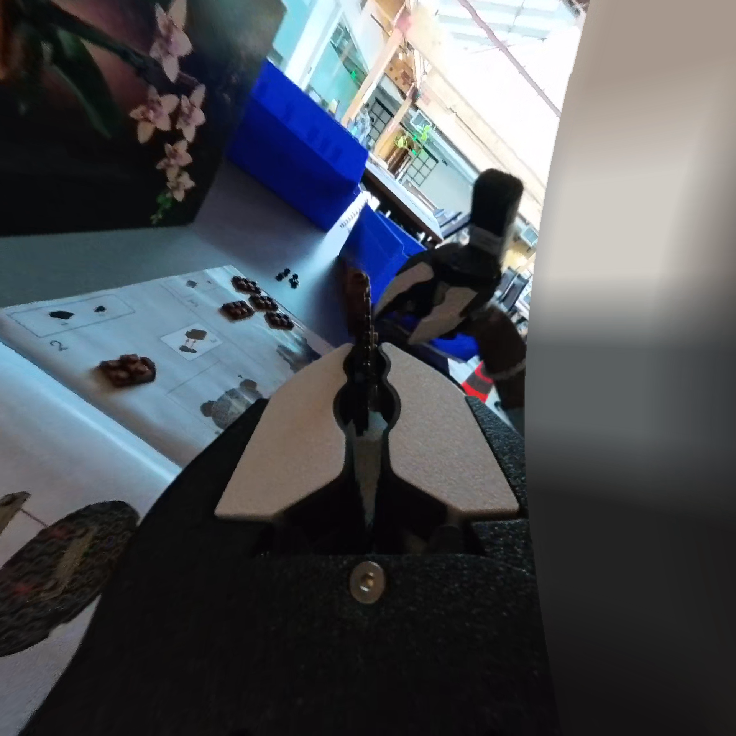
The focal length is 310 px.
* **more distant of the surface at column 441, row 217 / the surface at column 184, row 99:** the surface at column 441, row 217
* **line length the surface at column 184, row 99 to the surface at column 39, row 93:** 87mm
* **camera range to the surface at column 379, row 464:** 250mm
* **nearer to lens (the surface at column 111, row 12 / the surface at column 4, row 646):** the surface at column 4, row 646
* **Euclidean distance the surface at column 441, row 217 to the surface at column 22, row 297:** 3710mm
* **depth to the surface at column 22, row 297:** 157mm
